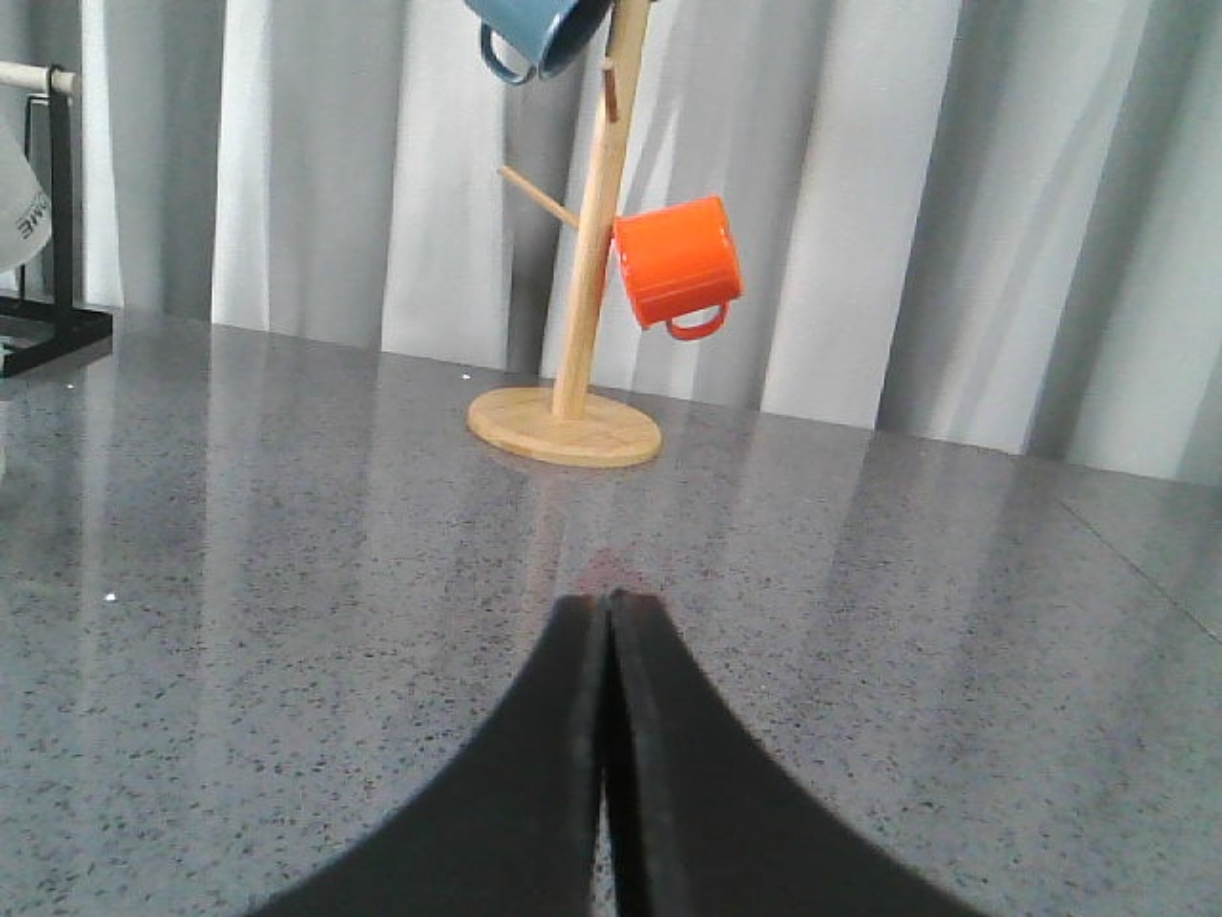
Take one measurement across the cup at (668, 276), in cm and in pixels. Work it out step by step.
True size ~ 6.9 cm
Edge pixels: (626, 286), (737, 260)
Size in pixels = sqrt((737 - 626)**2 + (286 - 260)**2) = 114 px
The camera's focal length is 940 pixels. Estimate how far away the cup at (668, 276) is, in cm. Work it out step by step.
Depth = focal length * true size / size in pixels = 940 * 6.9 / 114 = 56.9 cm
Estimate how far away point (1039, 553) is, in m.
0.56
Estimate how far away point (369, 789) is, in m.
0.29
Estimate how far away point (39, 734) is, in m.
0.29
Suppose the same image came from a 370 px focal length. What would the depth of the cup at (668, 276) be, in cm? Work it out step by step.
Depth = focal length * true size / size in pixels = 370 * 6.9 / 114 = 22.4 cm
